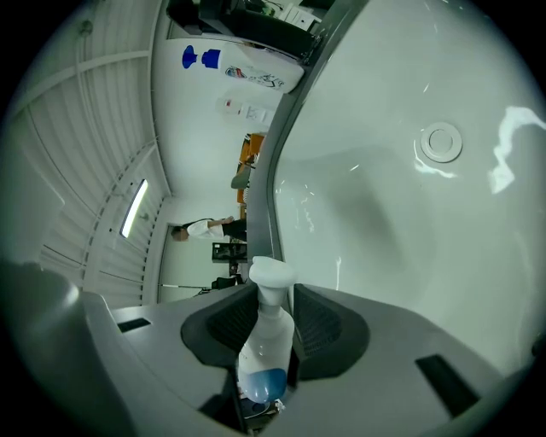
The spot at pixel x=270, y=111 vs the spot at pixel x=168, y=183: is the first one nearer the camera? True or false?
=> True
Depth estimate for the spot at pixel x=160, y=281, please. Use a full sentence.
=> The camera is separated from the spot at pixel x=160, y=281 by 2.56 meters.
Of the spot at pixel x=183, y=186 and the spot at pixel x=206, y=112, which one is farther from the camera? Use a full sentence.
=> Looking at the spot at pixel x=206, y=112 and the spot at pixel x=183, y=186, the one further back is the spot at pixel x=183, y=186.
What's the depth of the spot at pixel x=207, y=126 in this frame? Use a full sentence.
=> Along the camera's viewing axis, the spot at pixel x=207, y=126 is 2.25 meters out.
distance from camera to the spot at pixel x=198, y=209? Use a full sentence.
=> From where the picture was taken, the spot at pixel x=198, y=209 is about 3.77 meters away.
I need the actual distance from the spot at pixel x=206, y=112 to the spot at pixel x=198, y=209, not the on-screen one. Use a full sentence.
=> The spot at pixel x=206, y=112 and the spot at pixel x=198, y=209 sit about 2.77 meters from each other.
